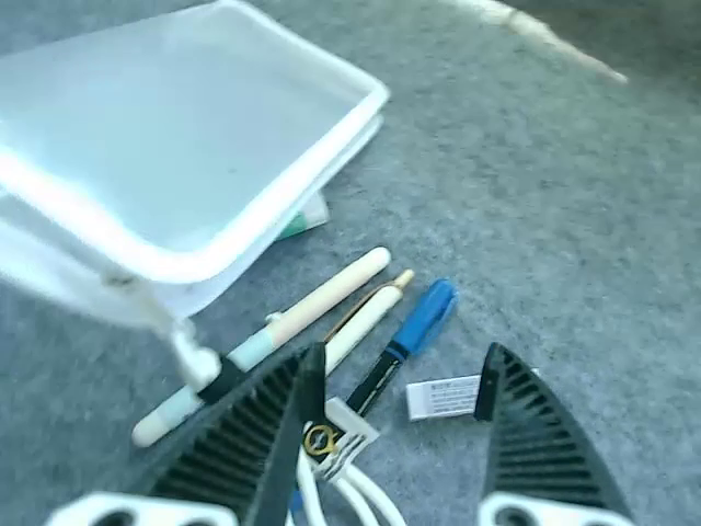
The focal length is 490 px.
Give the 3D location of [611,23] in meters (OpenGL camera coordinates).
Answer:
(0.172, 0.166, -0.343)

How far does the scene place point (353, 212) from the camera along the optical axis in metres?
0.273

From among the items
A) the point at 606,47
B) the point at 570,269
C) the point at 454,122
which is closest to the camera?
the point at 570,269

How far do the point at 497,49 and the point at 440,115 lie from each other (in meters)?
0.070

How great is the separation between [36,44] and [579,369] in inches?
15.14

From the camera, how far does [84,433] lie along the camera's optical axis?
0.221m

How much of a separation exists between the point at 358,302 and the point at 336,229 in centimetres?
4.6

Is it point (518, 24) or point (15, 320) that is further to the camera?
point (518, 24)

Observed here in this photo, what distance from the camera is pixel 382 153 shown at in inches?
11.44

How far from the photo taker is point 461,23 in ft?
1.115

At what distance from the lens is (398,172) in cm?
28.5

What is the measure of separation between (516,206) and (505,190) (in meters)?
0.012

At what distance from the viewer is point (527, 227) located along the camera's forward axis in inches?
10.63

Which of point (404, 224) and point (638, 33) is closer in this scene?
point (404, 224)

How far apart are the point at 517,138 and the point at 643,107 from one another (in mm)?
86

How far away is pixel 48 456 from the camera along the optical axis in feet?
0.711

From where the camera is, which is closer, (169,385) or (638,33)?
(169,385)

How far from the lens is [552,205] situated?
0.907ft

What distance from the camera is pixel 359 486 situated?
209mm

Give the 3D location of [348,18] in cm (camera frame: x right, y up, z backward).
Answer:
(-1.0, 16.8, -34.0)

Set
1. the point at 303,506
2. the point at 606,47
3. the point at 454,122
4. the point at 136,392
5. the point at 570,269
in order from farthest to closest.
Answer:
the point at 606,47, the point at 454,122, the point at 570,269, the point at 136,392, the point at 303,506

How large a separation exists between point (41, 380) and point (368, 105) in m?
0.219

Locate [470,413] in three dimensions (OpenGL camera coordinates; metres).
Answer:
(0.046, -0.064, -0.212)
